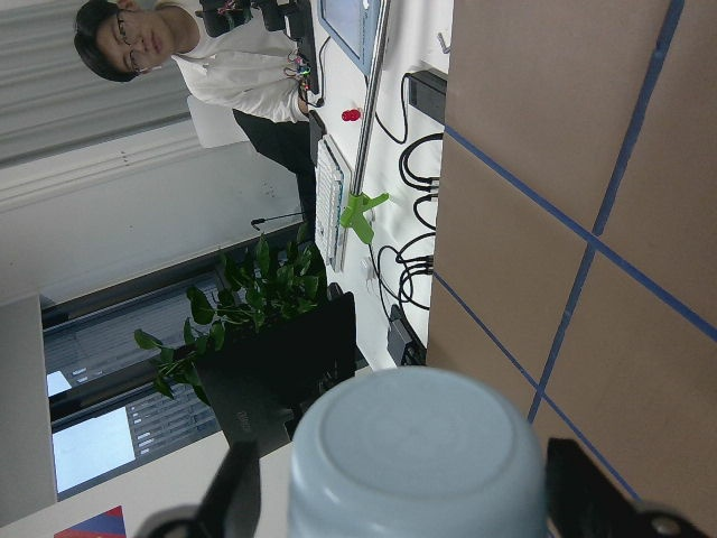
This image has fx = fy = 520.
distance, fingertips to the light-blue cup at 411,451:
4.5cm
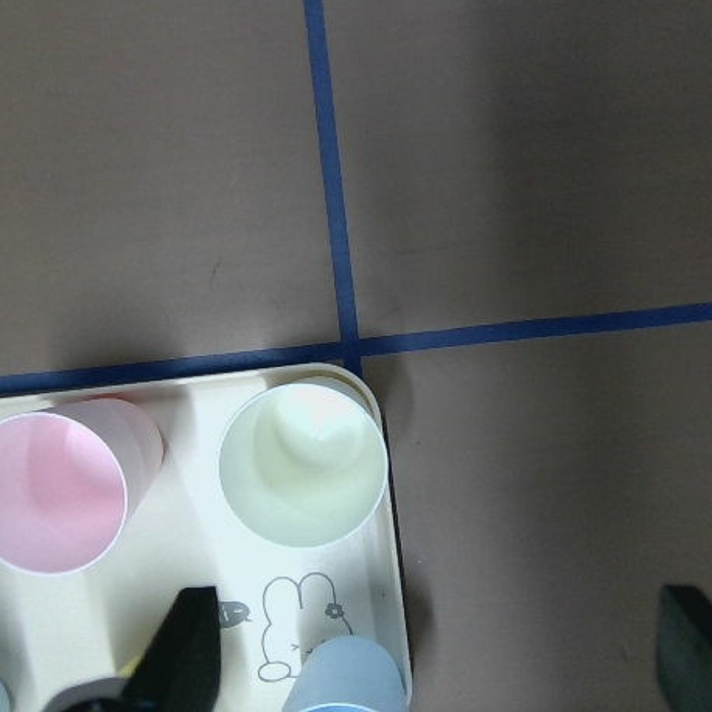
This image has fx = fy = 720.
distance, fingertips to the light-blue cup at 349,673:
23.5cm
